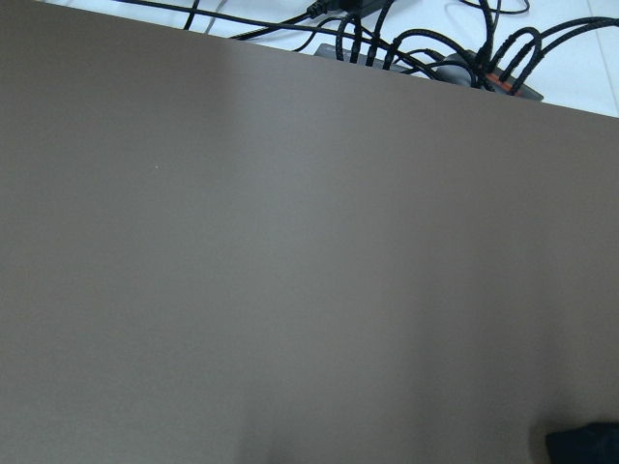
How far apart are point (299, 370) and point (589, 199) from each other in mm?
236

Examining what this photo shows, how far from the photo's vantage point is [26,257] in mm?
253

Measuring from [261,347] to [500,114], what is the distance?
252mm

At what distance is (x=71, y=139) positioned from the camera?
0.962 ft

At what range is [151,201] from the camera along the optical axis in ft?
0.913

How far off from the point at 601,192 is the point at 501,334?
14.2cm

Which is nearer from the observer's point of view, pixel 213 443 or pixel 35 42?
pixel 213 443

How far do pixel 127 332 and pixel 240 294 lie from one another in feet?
0.205

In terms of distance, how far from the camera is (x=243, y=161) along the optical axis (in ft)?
0.984

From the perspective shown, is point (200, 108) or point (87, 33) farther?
point (87, 33)

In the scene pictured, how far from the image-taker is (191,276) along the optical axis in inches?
10.14

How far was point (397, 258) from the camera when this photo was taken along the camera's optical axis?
0.277 meters

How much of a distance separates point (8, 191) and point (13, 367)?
109mm

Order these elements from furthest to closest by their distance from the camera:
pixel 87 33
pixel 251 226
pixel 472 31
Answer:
pixel 472 31 > pixel 87 33 > pixel 251 226

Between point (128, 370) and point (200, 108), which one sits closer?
point (128, 370)

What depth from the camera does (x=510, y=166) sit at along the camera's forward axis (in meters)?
0.322

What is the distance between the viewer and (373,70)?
355 mm

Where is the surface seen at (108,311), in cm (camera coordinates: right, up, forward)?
(-10.9, -4.2, 24.3)

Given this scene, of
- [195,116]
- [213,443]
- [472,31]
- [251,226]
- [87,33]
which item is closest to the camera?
[213,443]

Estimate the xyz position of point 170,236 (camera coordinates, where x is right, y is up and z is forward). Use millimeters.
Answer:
(-83, -1, 268)

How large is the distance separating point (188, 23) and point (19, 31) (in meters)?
0.164

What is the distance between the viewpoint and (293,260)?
0.884 ft

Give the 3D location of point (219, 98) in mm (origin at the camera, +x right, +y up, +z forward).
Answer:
(-66, 99, 324)
